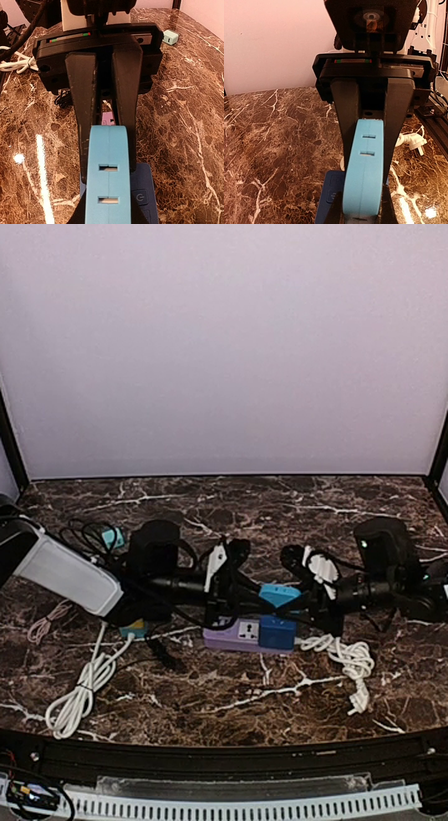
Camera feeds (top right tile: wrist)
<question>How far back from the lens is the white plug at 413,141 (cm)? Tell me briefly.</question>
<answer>The white plug at 413,141 appears at a camera distance of 25.7 cm.</answer>
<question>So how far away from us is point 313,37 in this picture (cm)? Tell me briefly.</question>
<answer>The camera is separated from point 313,37 by 53.5 cm.</answer>
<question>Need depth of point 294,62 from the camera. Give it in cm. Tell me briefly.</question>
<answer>In camera coordinates, point 294,62 has a depth of 58.2 cm.</answer>
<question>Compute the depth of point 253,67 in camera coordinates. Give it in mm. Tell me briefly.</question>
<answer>Seen from the camera, point 253,67 lies at a depth of 586 mm.</answer>
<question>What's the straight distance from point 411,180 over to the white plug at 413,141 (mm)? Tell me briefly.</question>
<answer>The distance from point 411,180 to the white plug at 413,141 is 70 mm.</answer>
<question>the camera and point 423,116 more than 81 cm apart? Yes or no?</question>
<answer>No.</answer>
